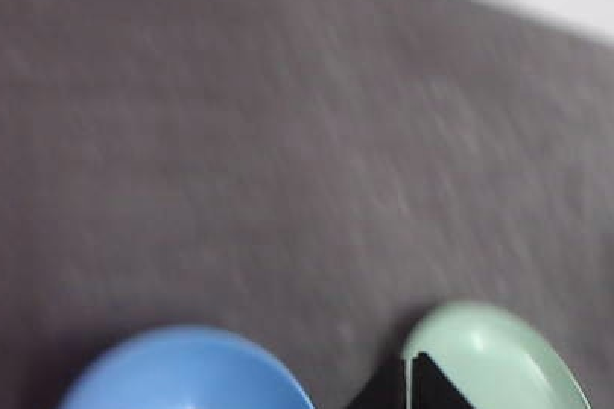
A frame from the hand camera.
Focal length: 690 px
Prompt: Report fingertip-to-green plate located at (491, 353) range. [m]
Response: roughly 0.448 m

